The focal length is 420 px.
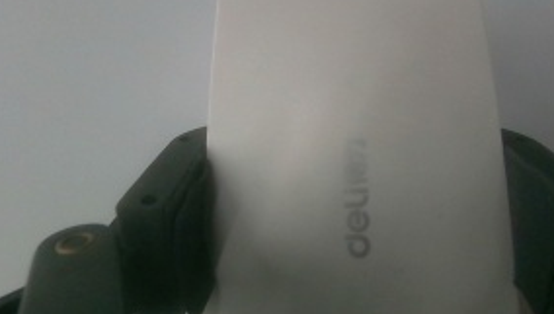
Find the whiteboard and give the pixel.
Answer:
(41, 43)

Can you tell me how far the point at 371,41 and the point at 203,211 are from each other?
5.1 cm

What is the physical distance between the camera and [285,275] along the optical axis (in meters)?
0.084

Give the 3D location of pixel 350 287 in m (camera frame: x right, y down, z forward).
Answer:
(0.014, 0.025, 0.082)

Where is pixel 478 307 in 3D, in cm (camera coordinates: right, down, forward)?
(3.9, 2.9, 8.0)

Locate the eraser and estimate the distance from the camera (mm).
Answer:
[354,92], 89 mm

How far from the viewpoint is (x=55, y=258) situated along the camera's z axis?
0.066 metres

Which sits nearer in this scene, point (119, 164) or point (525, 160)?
point (525, 160)

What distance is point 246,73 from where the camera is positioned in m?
0.092

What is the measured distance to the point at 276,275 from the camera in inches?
3.31

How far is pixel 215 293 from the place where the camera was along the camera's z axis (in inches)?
3.35

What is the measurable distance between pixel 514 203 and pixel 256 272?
5.3 cm

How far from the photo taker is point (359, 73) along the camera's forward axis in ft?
0.294

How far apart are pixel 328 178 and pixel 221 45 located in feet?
0.125

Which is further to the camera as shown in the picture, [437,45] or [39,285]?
[437,45]

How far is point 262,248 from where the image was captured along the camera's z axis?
85 mm

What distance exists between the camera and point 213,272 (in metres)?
0.086

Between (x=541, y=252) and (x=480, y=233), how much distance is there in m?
0.012
